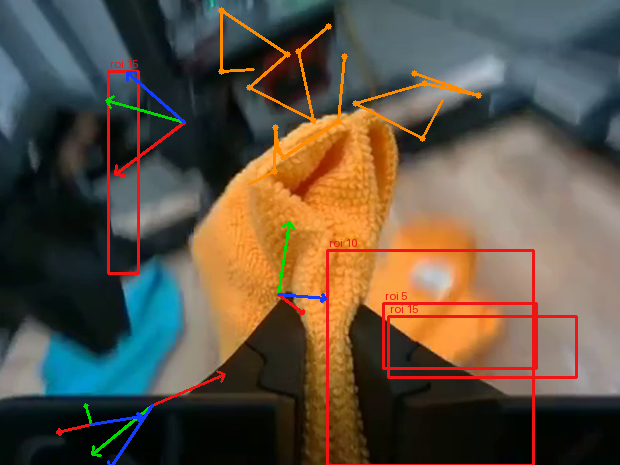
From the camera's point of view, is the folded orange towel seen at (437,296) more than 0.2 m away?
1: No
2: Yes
2
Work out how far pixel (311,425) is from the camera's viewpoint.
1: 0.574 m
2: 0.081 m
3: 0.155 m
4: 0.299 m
2
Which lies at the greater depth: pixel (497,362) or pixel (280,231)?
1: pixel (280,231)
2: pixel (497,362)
2
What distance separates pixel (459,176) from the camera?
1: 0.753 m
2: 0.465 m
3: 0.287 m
2
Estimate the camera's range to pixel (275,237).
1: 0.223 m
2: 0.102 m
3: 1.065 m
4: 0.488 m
2
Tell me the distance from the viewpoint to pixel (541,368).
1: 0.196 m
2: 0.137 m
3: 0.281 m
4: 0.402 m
3
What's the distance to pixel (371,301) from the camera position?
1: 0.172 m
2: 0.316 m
2
